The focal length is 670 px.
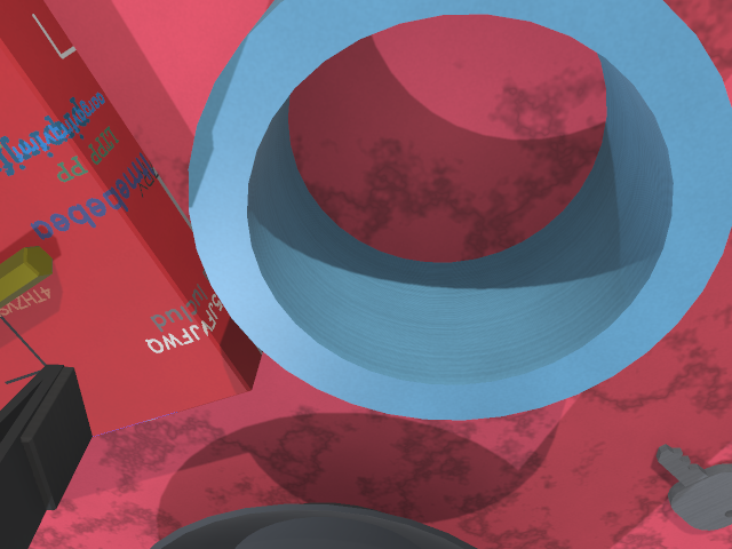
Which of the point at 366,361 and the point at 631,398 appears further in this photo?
the point at 631,398

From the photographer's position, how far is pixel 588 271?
0.147 meters

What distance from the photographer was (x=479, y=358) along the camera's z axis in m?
0.148

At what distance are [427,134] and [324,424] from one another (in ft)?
0.350

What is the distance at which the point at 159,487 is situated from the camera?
245mm

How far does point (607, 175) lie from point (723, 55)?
35 mm

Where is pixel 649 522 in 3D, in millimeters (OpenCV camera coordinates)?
(102, 89, 239)

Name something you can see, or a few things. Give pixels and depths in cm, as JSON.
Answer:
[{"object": "key", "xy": [699, 490], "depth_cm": 22.3}]

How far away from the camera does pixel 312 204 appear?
0.171 meters

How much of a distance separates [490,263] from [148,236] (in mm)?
87

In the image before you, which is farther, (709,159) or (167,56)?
(167,56)

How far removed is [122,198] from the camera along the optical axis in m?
0.153

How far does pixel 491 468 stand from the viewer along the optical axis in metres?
0.228

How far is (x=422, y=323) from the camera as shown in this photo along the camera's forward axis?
160mm

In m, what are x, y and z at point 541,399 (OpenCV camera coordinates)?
(0.038, 0.027, 0.143)

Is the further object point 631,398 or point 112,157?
point 631,398

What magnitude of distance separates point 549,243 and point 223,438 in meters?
0.129

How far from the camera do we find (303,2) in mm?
100
